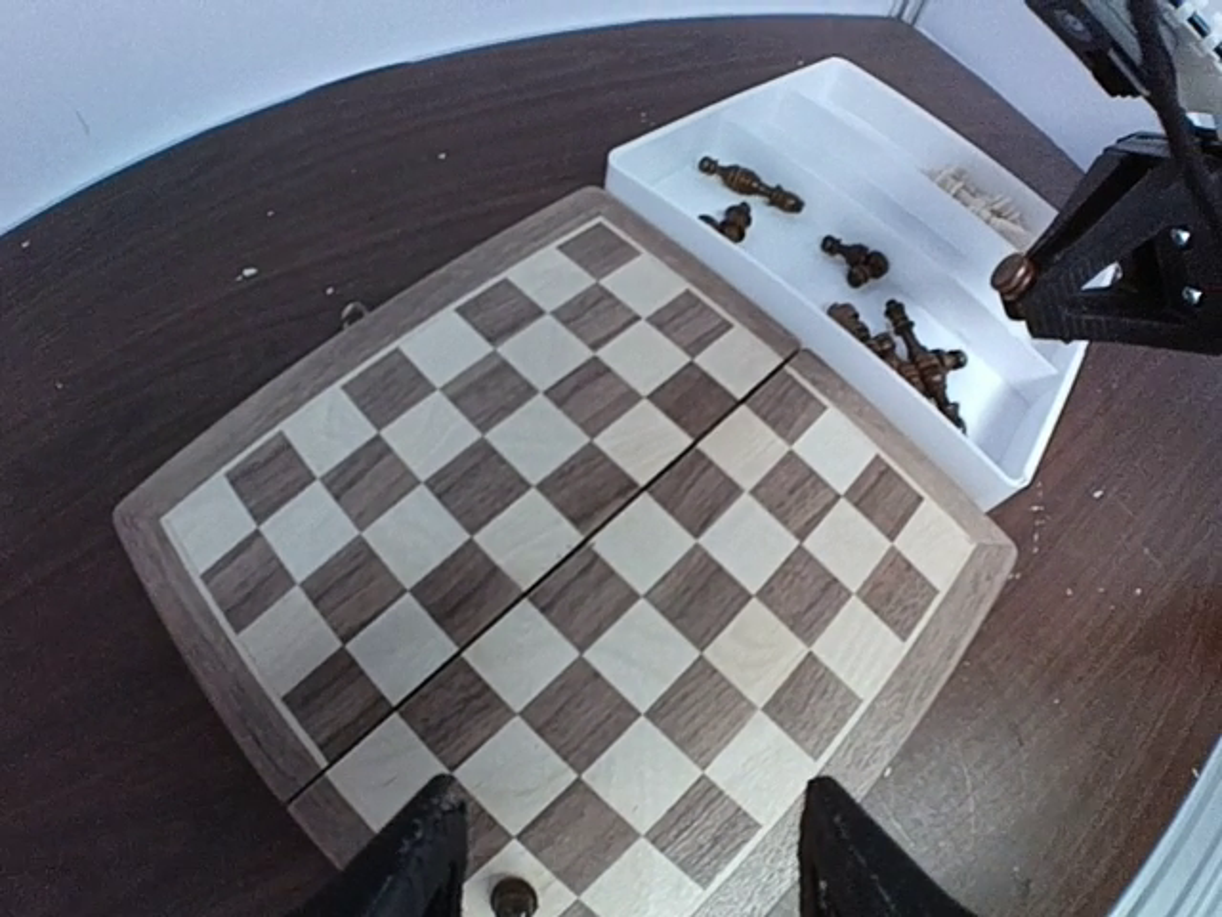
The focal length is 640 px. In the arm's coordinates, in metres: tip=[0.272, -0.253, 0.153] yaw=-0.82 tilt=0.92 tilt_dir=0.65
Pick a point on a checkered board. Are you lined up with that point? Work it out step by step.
Checkered board: pixel (634, 725)
Where the gripper would land if lowered straight down: (586, 800)
Error right in the image ≈ 0.015 m
Error up in the image ≈ 0.027 m
Image right, in the arm's axes = (cos(yaw), sin(yaw)) = (cos(-0.82), sin(-0.82)) = (0.682, -0.731)
Image up, in the arm's axes = (-sin(yaw), cos(yaw)) = (0.731, 0.682)
Move = error right * image right + error up * image up = 0.015 * (0.682, -0.731) + 0.027 * (0.731, 0.682) = (0.030, 0.007) m
Target = tip + move = (0.272, -0.253) + (0.030, 0.007) = (0.302, -0.246) m
Length of the move = sqrt(0.030^2 + 0.007^2) = 0.031 m
Lined up (within 0.02 m)? 0.031 >= 0.02, so no
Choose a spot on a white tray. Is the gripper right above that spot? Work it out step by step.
White tray: pixel (825, 132)
Where the gripper would land if lowered straight down: (586, 800)
Error right in the image ≈ 0.149 m
Error up in the image ≈ 0.404 m
Image right, in the arm's axes = (cos(yaw), sin(yaw)) = (cos(-0.82), sin(-0.82)) = (0.682, -0.731)
Image up, in the arm's axes = (-sin(yaw), cos(yaw)) = (0.731, 0.682)
Move = error right * image right + error up * image up = 0.149 * (0.682, -0.731) + 0.404 * (0.731, 0.682) = (0.397, 0.167) m
Target = tip + move = (0.272, -0.253) + (0.397, 0.167) = (0.669, -0.086) m
Length of the move = sqrt(0.397^2 + 0.167^2) = 0.431 m
Lined up (within 0.02 m)? 0.431 >= 0.02, so no
